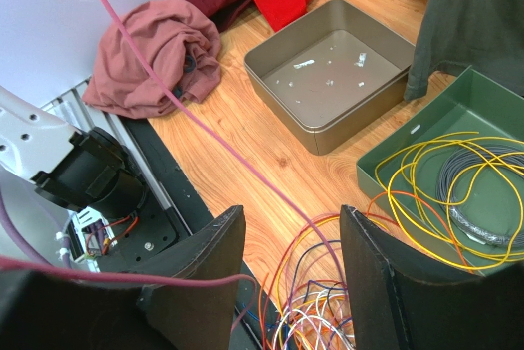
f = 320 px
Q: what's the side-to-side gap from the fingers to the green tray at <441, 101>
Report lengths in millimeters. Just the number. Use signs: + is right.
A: 176
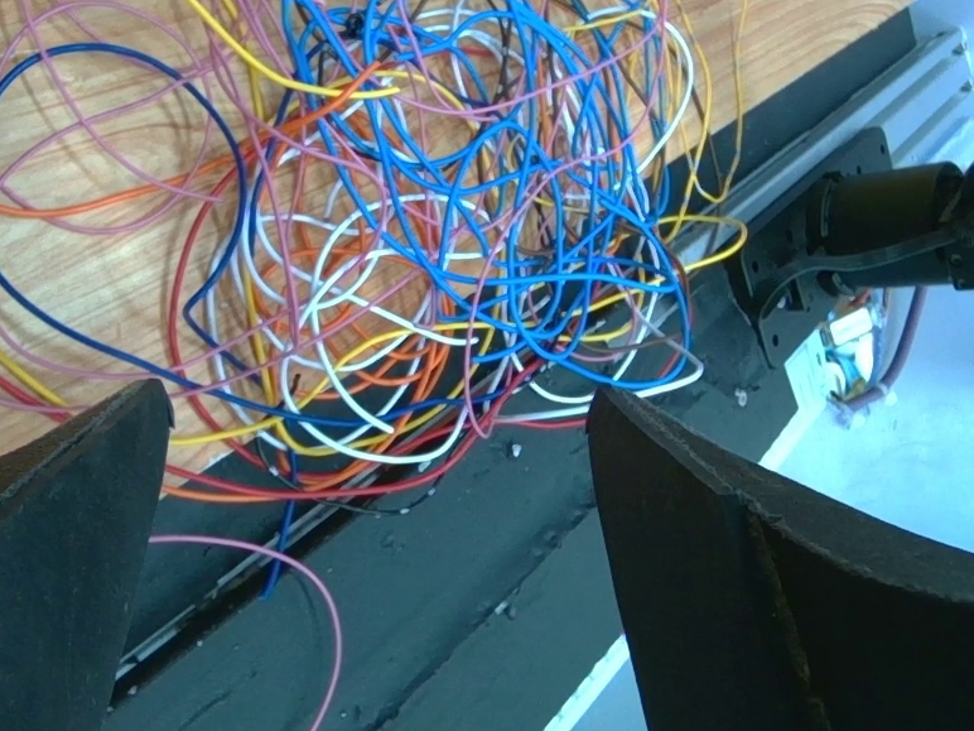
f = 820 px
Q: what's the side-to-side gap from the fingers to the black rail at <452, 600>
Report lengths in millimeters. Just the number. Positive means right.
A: 25
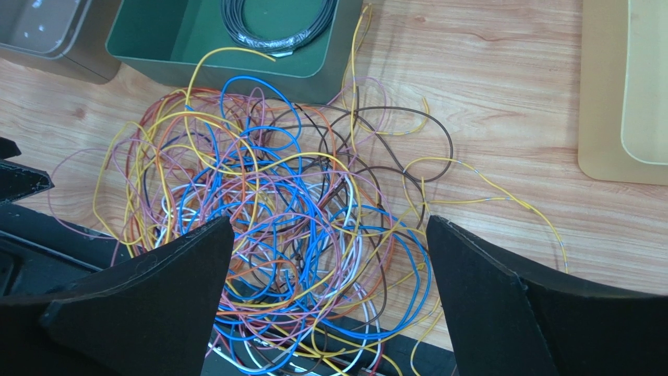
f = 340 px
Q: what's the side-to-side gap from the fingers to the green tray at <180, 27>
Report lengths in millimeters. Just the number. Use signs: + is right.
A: -158
